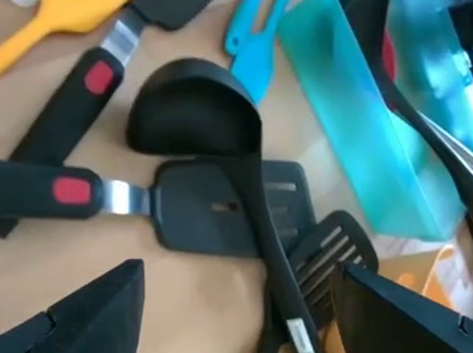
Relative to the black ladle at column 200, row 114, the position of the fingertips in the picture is lower.
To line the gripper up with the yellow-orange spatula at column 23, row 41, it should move 10.7 centimeters to the left and 5.9 centimeters up.
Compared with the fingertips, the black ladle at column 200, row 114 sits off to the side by 0.9 centimeters to the left.
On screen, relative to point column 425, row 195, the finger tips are lower.
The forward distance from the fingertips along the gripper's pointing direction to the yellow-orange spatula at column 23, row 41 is 15.6 centimeters.
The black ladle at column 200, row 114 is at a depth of 26.1 centimeters.
